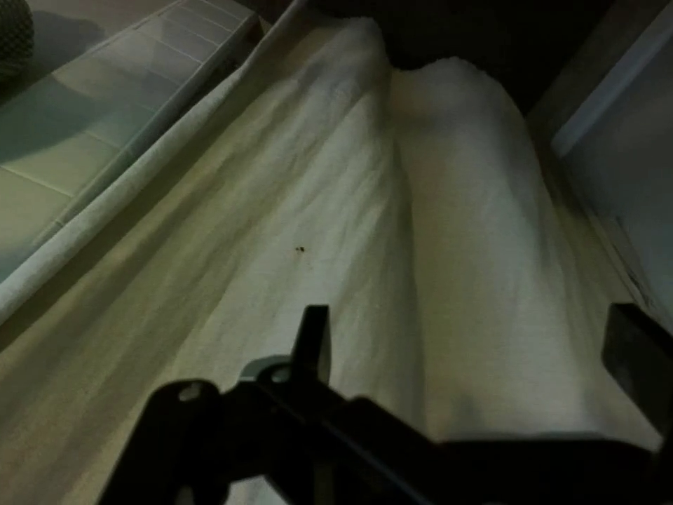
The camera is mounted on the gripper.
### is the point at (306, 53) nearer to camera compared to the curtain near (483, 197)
No.

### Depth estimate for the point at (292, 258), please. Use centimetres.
Around 42.4 centimetres.

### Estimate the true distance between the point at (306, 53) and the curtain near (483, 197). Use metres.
Around 0.401 metres.

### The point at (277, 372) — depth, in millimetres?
Around 117 millimetres.

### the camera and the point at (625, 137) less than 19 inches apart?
No.

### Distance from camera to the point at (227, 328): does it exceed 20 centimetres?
Yes.

